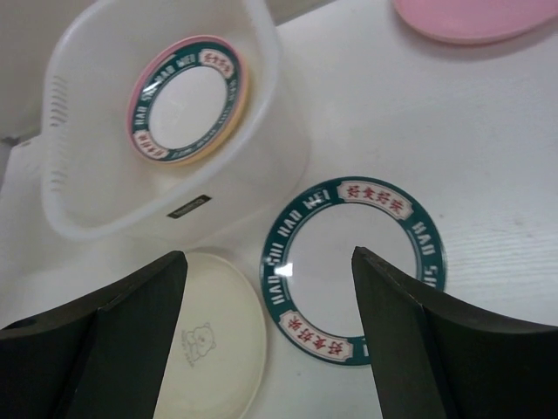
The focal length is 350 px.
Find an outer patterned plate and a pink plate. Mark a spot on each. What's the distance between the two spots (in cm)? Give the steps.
Outer patterned plate: pixel (305, 265), depth: about 35.8 cm
Pink plate: pixel (448, 21), depth: about 37.6 cm
Offset in the image plane: about 31.0 cm
Depth offset = 37.6 - 35.8 = 1.8 cm
Straight-line distance = sqrt(offset in the image plane^2 + depth offset^2) = sqrt(31.0^2 + 1.8^2) = 31.1 cm
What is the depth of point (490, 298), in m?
0.285
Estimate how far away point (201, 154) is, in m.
0.436
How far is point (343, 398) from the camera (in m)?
0.309
